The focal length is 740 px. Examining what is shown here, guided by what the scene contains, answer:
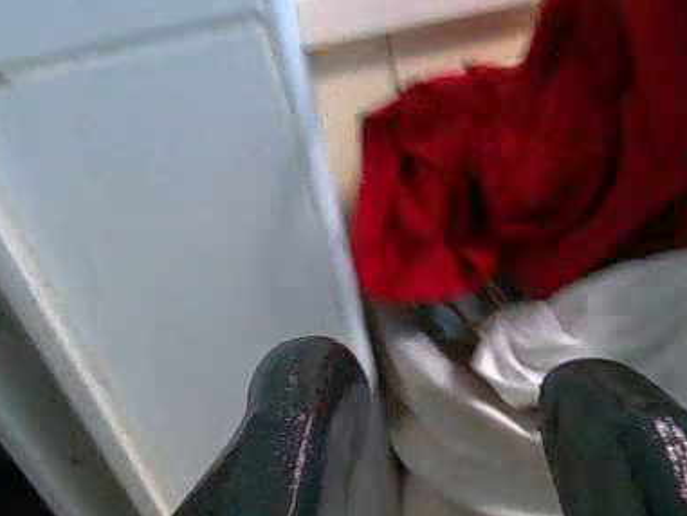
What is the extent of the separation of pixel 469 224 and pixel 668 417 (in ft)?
1.05

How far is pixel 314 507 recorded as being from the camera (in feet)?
0.21

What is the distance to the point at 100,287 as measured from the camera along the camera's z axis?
0.34m

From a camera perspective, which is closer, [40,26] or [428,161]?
[40,26]

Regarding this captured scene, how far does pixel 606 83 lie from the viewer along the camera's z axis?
359mm

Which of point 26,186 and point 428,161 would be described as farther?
point 428,161

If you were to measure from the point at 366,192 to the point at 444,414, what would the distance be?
12.2cm

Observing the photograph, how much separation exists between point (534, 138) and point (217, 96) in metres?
0.17

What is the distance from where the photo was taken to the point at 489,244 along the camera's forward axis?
0.39 meters

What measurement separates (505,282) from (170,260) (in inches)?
6.71

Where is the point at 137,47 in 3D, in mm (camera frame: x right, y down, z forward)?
(-74, -76, 278)

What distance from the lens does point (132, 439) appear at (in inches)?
15.26

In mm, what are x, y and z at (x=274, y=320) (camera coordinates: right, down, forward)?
(-33, 31, 363)

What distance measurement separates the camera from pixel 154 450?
398 mm

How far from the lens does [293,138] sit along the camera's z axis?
30.6 cm

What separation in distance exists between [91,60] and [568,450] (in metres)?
0.24

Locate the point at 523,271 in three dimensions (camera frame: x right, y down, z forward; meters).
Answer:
(0.095, 0.007, 0.381)

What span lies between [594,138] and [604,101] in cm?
1.8

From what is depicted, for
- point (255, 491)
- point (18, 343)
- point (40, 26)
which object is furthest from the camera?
point (18, 343)

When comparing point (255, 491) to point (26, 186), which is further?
point (26, 186)

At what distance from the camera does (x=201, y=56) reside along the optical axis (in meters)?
0.28

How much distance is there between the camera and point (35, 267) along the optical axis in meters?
0.32

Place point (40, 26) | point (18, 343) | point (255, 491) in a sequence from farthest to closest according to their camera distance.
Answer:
1. point (18, 343)
2. point (40, 26)
3. point (255, 491)
